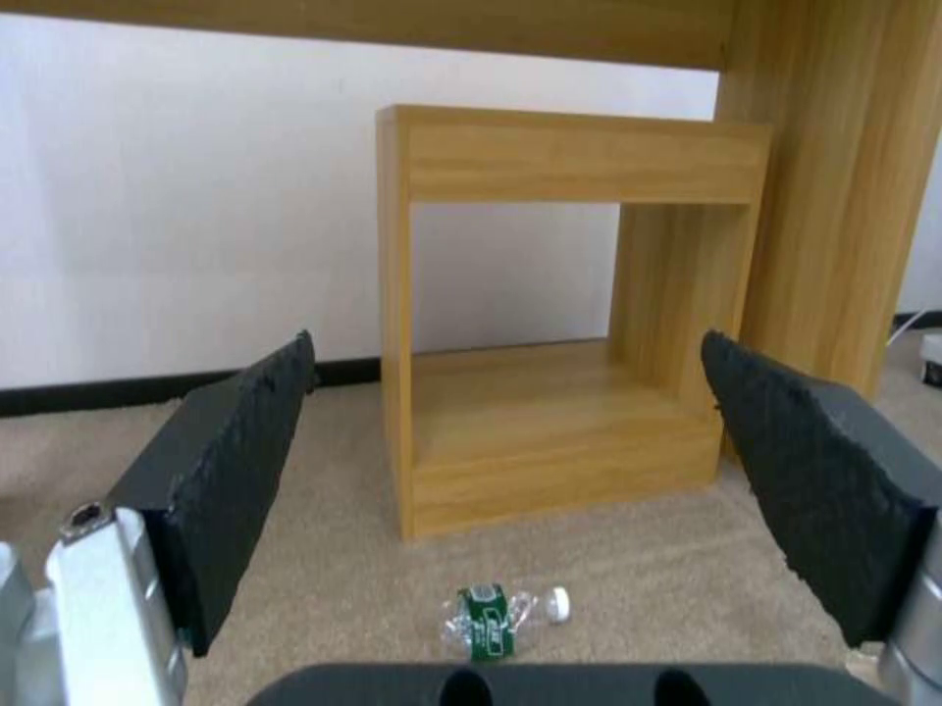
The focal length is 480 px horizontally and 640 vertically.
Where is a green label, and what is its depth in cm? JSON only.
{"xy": [492, 638], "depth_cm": 55.8}
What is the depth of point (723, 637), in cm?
63.1
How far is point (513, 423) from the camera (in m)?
0.816
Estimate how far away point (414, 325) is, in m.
1.130
